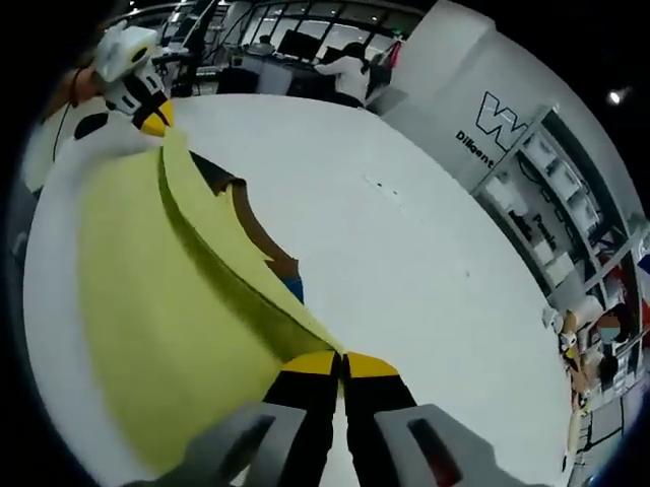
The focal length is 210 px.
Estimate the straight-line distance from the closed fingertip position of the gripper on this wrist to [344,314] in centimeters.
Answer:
6.1

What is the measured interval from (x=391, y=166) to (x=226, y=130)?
1.202 ft

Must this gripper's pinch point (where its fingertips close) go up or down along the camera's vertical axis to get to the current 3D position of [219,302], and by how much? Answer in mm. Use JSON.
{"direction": "up", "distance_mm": 22}

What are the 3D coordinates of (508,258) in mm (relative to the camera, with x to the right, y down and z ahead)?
(561, 13, 543)

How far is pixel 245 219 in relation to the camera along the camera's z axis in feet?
0.647

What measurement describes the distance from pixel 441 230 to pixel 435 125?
7.568 ft

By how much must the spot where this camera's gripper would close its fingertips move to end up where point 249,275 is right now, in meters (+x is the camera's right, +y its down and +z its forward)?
(-0.072, -0.041, 0.011)

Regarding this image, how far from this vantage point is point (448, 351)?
0.695 ft

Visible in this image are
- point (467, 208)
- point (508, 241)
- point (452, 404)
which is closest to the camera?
point (452, 404)

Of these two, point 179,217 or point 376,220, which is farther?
point 376,220

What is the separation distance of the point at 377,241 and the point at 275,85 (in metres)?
2.137

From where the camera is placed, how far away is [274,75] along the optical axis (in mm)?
1463

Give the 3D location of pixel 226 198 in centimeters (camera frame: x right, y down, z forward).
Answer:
(-11.8, -5.9, 20.1)

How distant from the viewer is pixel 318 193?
27.8 cm

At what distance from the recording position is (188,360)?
0.097 meters

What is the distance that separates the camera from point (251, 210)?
20.7cm

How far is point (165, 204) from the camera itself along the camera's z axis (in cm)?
14.3

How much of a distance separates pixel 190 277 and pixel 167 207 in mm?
76

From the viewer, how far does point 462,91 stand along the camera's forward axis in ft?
5.068

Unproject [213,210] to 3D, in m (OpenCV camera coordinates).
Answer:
(-0.112, -0.039, 0.167)

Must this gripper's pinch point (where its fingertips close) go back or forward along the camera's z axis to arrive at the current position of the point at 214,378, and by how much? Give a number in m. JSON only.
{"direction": "back", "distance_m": 0.028}

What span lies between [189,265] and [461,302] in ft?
1.102

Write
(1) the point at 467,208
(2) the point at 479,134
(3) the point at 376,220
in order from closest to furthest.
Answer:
1. (3) the point at 376,220
2. (1) the point at 467,208
3. (2) the point at 479,134

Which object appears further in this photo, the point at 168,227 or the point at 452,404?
the point at 452,404

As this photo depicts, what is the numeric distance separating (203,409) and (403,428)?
0.116m

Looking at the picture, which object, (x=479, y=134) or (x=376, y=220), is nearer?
(x=376, y=220)

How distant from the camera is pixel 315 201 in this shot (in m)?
0.265
